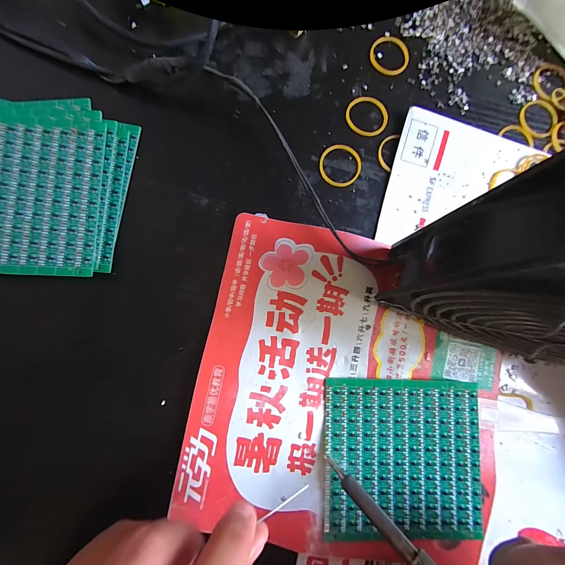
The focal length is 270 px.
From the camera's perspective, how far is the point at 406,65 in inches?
7.93

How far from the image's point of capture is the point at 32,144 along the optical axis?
0.156 meters

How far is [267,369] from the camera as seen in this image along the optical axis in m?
0.167

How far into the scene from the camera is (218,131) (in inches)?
7.31

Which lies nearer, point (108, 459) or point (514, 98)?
point (108, 459)

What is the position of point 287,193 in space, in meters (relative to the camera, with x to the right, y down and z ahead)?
(0.004, -0.062, 0.185)

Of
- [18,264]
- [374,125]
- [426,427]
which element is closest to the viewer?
[18,264]

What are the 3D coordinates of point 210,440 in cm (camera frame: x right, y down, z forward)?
(-4.4, 9.6, 16.1)

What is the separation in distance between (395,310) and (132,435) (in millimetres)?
184

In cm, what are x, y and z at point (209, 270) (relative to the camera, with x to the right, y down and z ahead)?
(-4.8, -0.8, 17.5)

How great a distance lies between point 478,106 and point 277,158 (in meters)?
0.163

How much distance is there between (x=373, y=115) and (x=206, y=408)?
0.763 ft

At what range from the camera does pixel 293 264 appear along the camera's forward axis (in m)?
0.178

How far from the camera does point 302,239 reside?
0.178m

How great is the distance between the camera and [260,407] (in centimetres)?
16.4

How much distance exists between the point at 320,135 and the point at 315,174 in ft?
0.097

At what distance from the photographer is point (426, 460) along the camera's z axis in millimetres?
170

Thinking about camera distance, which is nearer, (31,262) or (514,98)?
(31,262)

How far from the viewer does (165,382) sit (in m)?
0.166

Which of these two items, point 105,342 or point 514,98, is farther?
point 514,98

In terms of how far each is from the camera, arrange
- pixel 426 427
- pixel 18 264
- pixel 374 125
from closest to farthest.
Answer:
pixel 18 264
pixel 426 427
pixel 374 125

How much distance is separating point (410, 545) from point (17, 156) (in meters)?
0.298

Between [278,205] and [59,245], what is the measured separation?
133 mm
